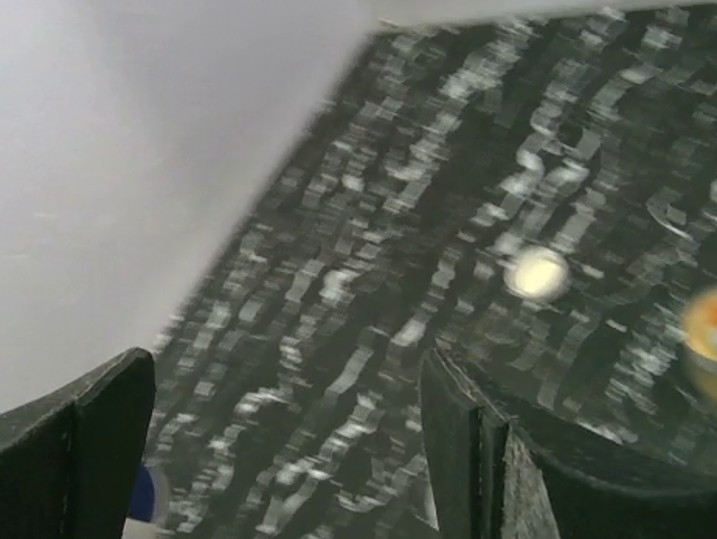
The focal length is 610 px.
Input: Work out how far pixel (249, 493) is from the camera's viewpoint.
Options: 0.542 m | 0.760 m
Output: 0.542 m
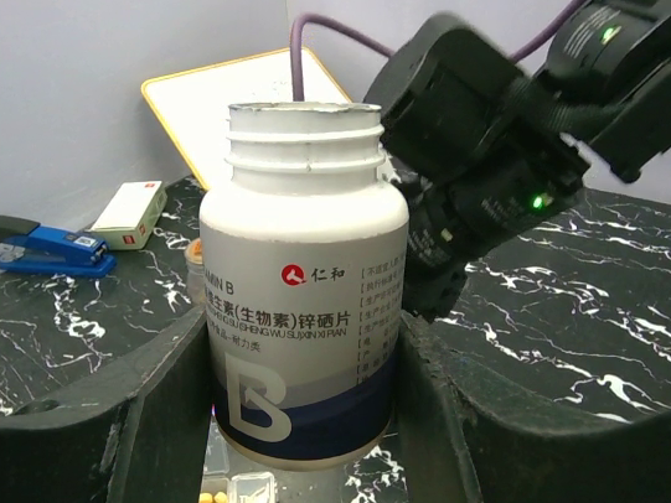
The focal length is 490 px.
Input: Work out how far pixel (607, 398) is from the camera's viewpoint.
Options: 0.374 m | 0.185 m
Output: 0.374 m
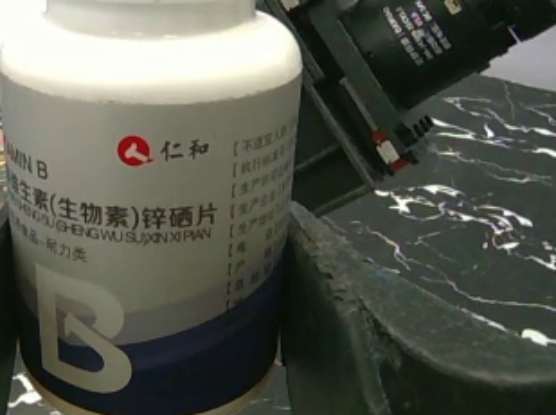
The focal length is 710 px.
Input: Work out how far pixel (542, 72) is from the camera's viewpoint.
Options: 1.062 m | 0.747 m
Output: 0.747 m
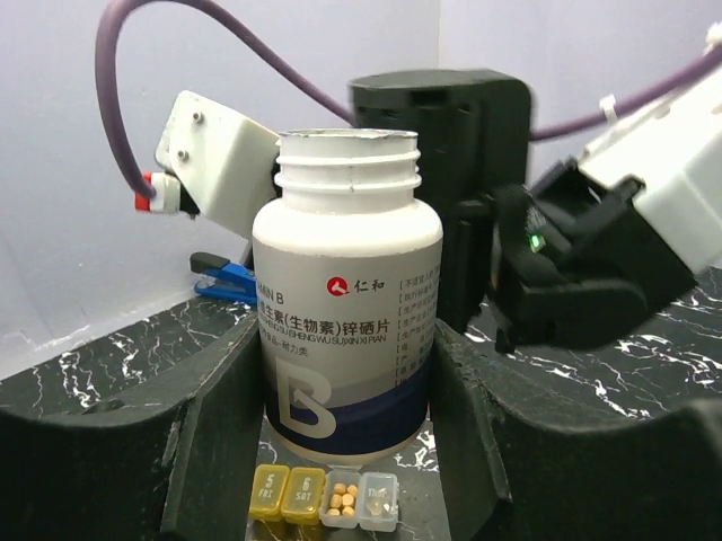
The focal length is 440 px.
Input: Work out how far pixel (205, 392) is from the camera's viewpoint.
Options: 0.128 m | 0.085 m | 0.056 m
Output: 0.085 m
